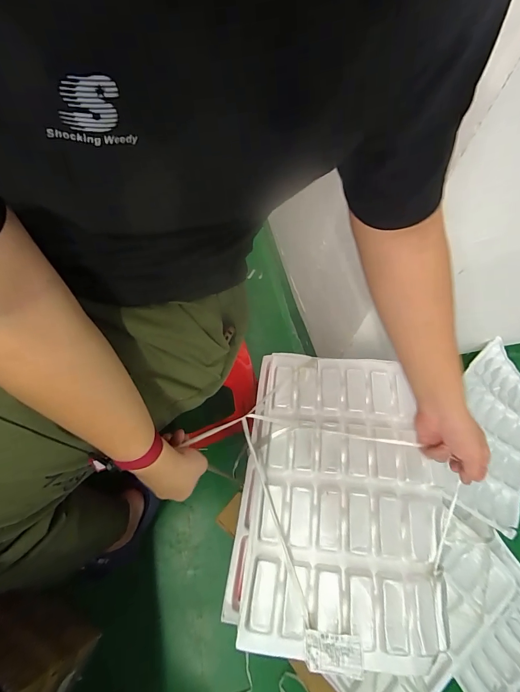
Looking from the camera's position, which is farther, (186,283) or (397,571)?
(397,571)

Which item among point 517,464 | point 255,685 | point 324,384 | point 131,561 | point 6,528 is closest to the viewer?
point 6,528

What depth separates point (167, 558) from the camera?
0.826 metres

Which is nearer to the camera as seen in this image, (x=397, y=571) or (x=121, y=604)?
(x=397, y=571)

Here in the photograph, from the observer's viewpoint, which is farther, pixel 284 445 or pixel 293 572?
pixel 284 445

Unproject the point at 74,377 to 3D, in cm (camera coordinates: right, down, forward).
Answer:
(-15.9, 2.7, 28.8)

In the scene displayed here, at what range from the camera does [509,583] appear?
2.656 feet

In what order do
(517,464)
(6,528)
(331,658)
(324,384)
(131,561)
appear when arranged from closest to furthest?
(6,528), (331,658), (324,384), (517,464), (131,561)

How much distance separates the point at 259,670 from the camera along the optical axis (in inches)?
29.29

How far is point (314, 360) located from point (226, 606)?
43.3 centimetres

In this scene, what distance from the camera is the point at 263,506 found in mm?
533

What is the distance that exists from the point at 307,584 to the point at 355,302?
1.644 feet

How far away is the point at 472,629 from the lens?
74.9 cm

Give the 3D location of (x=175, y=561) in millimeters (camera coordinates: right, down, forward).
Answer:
(-211, 537, 828)

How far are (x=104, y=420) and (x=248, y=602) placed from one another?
0.362 meters

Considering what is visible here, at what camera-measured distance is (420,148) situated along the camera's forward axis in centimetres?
26.3

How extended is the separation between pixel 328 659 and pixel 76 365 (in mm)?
500

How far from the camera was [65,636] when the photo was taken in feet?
2.118

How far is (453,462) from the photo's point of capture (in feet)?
1.645

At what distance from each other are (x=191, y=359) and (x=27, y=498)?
0.770 feet

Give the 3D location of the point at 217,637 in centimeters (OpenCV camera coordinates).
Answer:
(-9.9, 67.8, 77.0)

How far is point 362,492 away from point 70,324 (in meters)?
0.480

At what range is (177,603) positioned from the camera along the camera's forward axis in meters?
0.788
